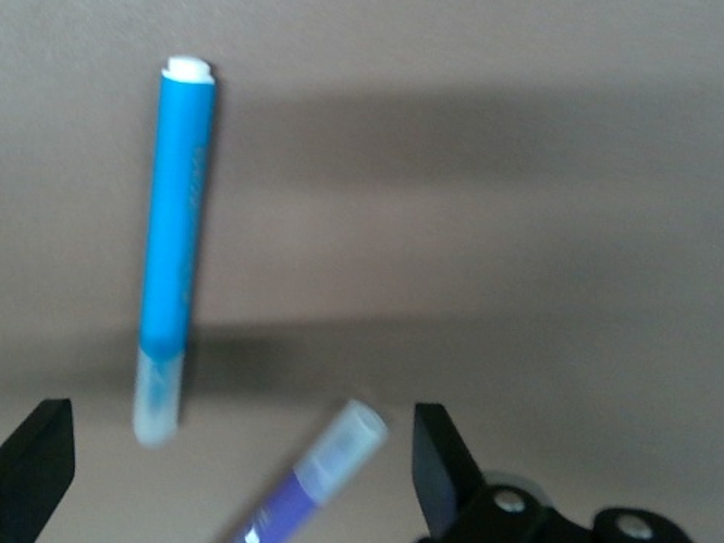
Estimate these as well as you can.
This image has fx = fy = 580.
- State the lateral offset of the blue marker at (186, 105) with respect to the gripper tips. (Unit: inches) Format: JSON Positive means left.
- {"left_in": 0.8}
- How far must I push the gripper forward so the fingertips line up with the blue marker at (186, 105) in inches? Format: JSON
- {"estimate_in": 0.7}
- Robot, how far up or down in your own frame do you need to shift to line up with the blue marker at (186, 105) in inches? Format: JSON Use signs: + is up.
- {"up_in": 3.5}
